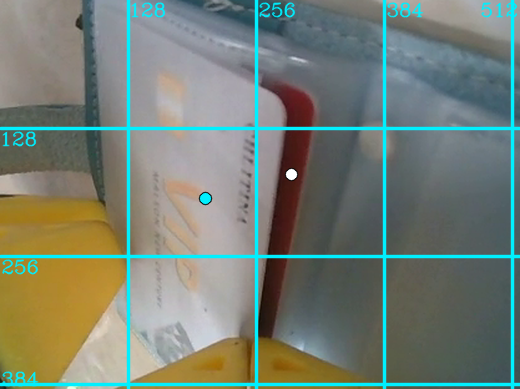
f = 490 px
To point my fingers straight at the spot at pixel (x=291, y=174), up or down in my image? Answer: up
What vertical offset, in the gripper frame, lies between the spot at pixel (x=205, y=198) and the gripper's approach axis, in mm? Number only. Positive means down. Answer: -30
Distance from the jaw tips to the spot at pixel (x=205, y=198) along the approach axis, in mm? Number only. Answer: 11
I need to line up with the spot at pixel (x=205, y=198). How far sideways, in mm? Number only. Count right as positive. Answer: -8
